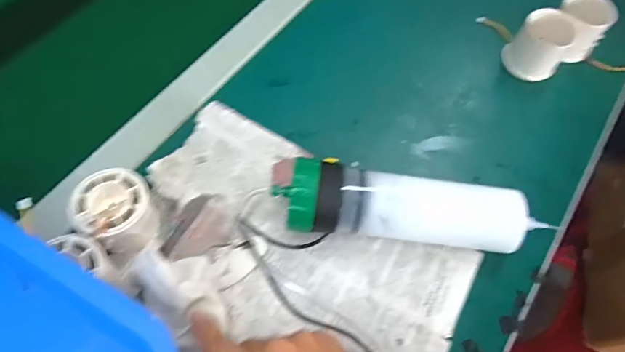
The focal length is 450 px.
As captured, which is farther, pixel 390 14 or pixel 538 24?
pixel 390 14

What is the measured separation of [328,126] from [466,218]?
165 mm

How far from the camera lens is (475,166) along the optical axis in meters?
0.435

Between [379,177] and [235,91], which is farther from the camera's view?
[235,91]

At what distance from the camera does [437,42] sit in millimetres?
503

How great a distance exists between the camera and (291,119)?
45.9 cm

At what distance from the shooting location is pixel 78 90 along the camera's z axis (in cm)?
50.4

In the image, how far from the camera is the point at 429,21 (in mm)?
520

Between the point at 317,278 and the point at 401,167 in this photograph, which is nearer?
the point at 317,278

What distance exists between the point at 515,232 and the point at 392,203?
104 millimetres

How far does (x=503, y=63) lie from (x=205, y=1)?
48.5 cm

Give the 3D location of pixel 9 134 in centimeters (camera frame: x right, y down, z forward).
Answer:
(-30.0, -4.1, 44.2)

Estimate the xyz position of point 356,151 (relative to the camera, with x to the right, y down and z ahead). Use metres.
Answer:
(0.043, -0.024, 0.436)

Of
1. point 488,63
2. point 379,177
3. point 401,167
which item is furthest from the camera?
point 488,63

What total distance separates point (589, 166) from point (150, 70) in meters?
0.515

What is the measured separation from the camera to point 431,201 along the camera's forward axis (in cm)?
36.2

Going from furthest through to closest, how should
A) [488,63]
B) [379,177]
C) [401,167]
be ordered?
[488,63] → [401,167] → [379,177]

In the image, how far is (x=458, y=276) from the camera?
1.239 feet

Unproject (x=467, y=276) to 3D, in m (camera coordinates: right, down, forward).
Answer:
(0.132, 0.085, 0.379)

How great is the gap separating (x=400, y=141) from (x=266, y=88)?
0.151m

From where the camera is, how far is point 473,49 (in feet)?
1.643

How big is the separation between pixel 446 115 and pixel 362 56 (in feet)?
0.366

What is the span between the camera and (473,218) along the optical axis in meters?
0.363
